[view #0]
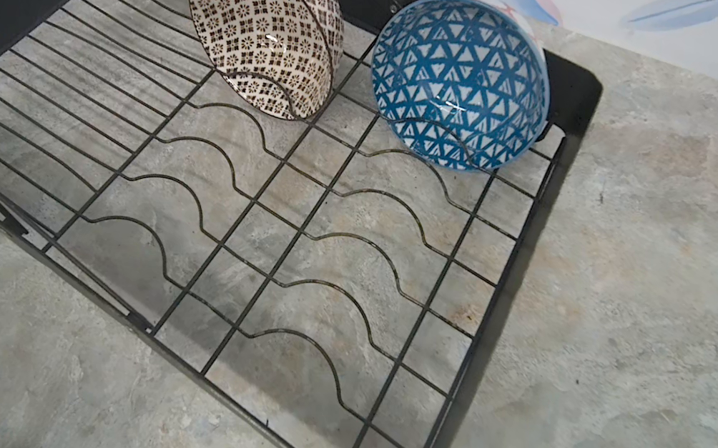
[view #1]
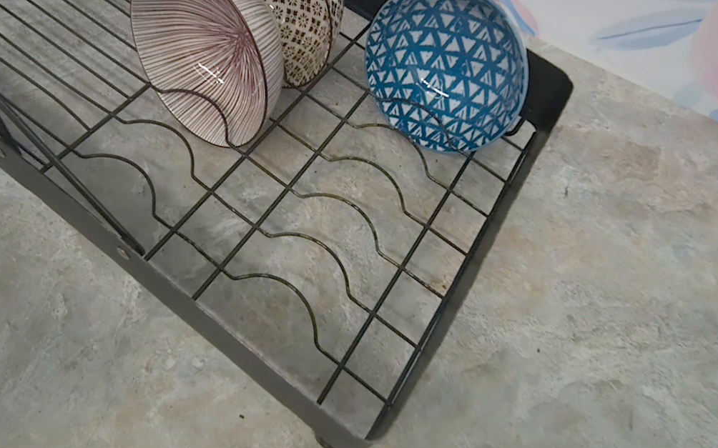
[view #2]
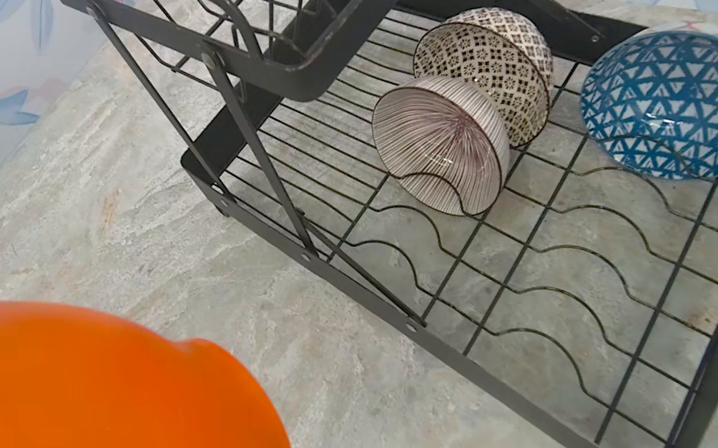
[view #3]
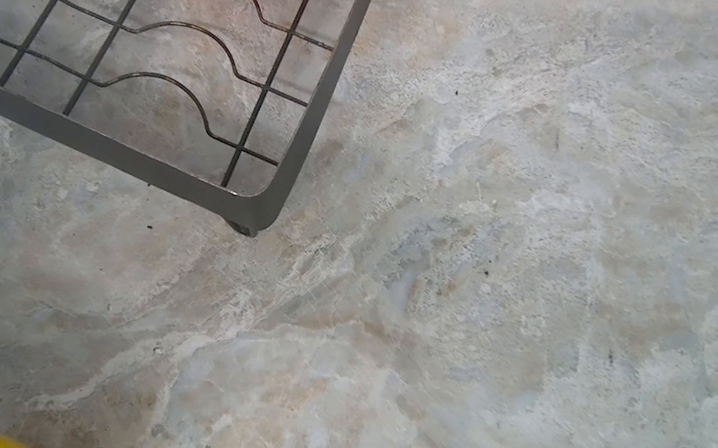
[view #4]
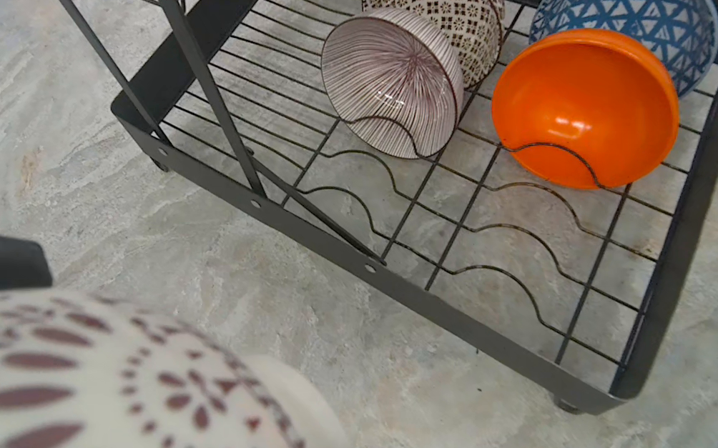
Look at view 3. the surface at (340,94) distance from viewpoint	28.8cm
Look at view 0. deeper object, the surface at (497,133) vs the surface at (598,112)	the surface at (598,112)
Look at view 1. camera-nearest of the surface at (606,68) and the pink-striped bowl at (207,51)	the pink-striped bowl at (207,51)
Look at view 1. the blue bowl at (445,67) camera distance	38.0cm
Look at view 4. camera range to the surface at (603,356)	30.4cm
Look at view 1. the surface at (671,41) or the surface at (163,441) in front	the surface at (163,441)
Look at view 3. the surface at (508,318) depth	27.2cm
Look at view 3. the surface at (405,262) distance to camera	27.1cm
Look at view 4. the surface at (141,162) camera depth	43.5cm
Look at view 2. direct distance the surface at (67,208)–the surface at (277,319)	29.4cm
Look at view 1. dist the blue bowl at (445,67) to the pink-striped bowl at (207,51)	18.1cm
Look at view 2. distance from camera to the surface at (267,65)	18.8cm
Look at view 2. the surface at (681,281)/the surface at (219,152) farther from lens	the surface at (219,152)
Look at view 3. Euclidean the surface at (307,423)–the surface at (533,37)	26.0cm
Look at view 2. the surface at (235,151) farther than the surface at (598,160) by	6.4cm
